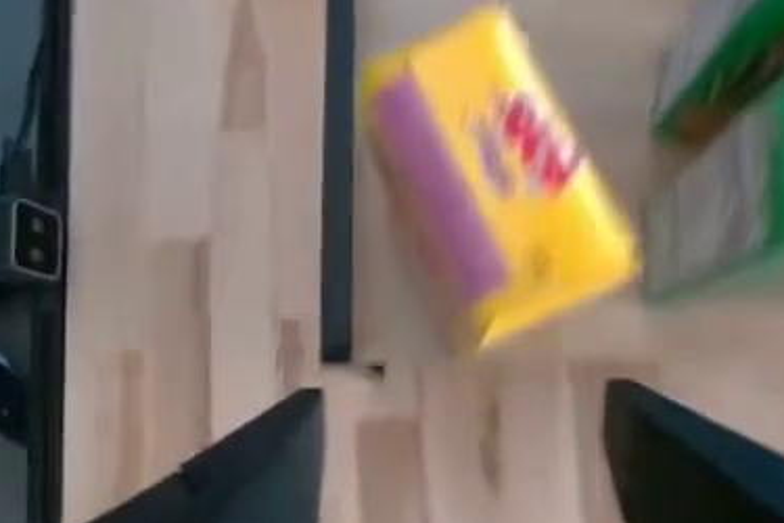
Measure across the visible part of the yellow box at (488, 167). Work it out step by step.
Actual size ≈ 7.1 cm
Edges: (430, 39), (556, 314)
Size in pixels = √((556 - 430)² + (314 - 39)²) = 302 px
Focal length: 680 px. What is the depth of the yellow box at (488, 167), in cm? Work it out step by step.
Depth = focal length · actual size / size in pixels = 680 · 7.1 / 302 = 16.0 cm
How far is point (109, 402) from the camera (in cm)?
42.3
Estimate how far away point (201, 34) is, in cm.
45.9
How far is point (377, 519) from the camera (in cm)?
40.7
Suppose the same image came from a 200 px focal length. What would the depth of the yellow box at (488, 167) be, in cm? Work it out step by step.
Depth = focal length · actual size / size in pixels = 200 · 7.1 / 302 = 4.7 cm
